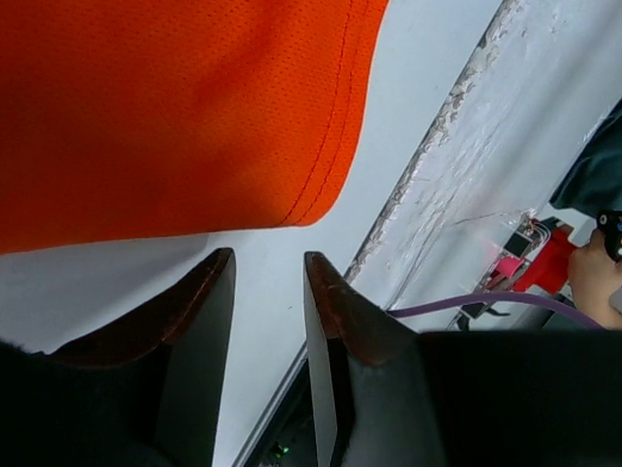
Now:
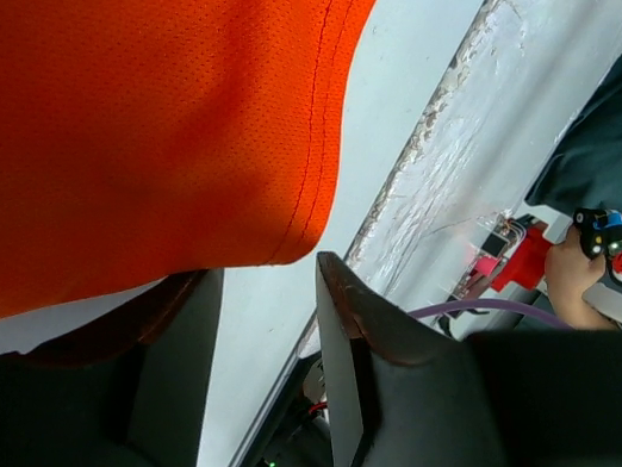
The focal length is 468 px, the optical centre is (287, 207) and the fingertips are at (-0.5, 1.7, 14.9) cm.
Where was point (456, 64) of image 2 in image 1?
[486, 44]
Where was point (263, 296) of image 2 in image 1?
[284, 266]
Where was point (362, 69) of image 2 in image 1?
[391, 38]
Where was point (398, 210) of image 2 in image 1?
[421, 194]
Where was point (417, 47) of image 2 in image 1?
[446, 19]
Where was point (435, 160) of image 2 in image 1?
[461, 144]
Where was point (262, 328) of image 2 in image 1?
[282, 304]
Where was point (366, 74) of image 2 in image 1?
[394, 43]
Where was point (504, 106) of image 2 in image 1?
[533, 95]
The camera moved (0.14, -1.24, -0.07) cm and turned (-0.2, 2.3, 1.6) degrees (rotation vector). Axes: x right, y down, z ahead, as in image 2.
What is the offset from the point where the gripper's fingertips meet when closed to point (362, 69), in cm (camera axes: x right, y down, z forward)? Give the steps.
Match in image 1: (391, 38)
Lens distortion: small
Without the rotation = (391, 38) rotated by (0.2, -2.3, -1.6) degrees = (367, 35)
Shift in y = 35 − 69 = -34 px
Pixels from centre = 35 − 207 = -172 px
Depth = (focal length × move down − pixels from centre × move ahead) / shift = (468 × (-1.24) − (-172) × (-0.07)) / (-34) = (-580.32 − 12.04) / (-34) = -592.36 / (-34) = 17.4 cm
Right of the camera = (x − centre x) × depth / focal length = (362 − 287) × 17.4 / 468 = 2.8 cm
Down from the camera = (y − centre y) × depth / focal length = (69 − 207) × 17.4 / 468 = -5.1 cm
Offset = (right, down, depth) − fingertips = (2.8, -5.1, 17.4) − (-0.5, 1.7, 14.9) = (3.3, -6.8, 2.5) cm
Between the fingers? no
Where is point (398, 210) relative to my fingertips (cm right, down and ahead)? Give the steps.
Match in image 1: (421, 194)
Lens distortion: small
Without the rotation = (421, 194) rotated by (0.2, -2.3, -1.6) degrees = (400, 189)
Shift in y = 189 − 210 = -21 px
Pixels from centre = 189 − 207 = -18 px
Depth = (focal length × move down − pixels from centre × move ahead) / shift = (468 × (-1.24) − (-18) × (-0.07)) / (-21) = (-580.32 − 1.26) / (-21) = -581.58 / (-21) = 27.7 cm
Right of the camera = (x − centre x) × depth / focal length = (398 − 287) × 27.7 / 468 = 6.6 cm
Down from the camera = (y − centre y) × depth / focal length = (210 − 207) × 27.7 / 468 = 0.2 cm
Offset = (right, down, depth) − fingertips = (6.6, 0.2, 27.7) − (-0.5, 1.7, 14.9) = (7.1, -1.5, 12.8) cm
Between the fingers? no
